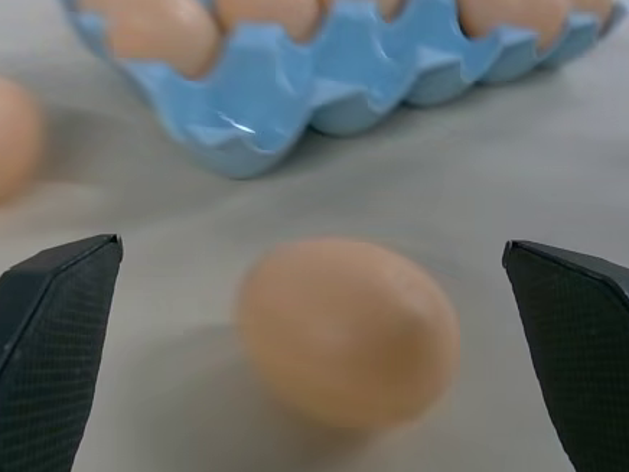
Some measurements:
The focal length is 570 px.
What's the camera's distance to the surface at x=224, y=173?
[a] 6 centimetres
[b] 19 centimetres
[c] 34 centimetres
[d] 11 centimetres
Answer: [b] 19 centimetres
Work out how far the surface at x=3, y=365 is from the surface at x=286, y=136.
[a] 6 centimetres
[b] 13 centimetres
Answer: [b] 13 centimetres
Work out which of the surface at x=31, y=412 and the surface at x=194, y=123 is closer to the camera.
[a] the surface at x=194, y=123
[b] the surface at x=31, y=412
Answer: [b] the surface at x=31, y=412
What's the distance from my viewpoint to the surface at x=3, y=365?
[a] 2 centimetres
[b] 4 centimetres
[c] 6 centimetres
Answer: [c] 6 centimetres
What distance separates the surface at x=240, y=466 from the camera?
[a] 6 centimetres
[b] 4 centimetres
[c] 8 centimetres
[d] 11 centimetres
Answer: [d] 11 centimetres
